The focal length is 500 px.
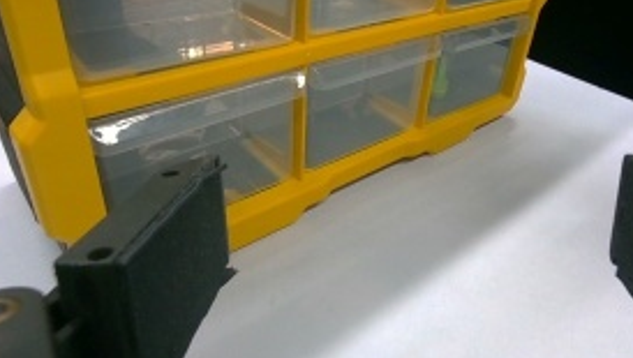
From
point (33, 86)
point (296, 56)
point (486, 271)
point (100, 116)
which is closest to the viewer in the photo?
point (33, 86)

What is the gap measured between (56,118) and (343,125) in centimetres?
18.4

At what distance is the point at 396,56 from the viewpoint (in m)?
0.327

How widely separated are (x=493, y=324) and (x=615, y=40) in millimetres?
872

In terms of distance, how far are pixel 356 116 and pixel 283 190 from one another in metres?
0.076

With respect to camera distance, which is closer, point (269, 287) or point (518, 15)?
point (269, 287)

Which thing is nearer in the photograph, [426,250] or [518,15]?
[426,250]

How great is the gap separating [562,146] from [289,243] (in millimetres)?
279

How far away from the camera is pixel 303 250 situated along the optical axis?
317mm

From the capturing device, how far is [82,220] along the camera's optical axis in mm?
237

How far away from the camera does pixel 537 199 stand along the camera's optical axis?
14.60 inches

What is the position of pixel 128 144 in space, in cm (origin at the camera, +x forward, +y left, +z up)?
(23.5, 8.3, 1.6)

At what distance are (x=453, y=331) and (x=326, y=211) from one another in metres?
0.119

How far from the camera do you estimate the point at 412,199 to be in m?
0.364

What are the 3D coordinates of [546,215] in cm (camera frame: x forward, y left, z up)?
(35.6, -17.0, -2.8)

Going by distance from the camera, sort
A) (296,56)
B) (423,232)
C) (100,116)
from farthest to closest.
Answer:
(423,232)
(296,56)
(100,116)

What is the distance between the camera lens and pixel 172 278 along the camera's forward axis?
0.082 meters

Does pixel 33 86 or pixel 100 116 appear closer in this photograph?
pixel 33 86

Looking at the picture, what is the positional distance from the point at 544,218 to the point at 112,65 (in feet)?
0.966

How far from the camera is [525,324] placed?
27.6cm

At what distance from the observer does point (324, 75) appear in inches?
11.70

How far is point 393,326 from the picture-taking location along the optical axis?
10.73 inches

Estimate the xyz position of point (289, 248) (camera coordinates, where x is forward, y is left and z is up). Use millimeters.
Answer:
(318, 15, -42)
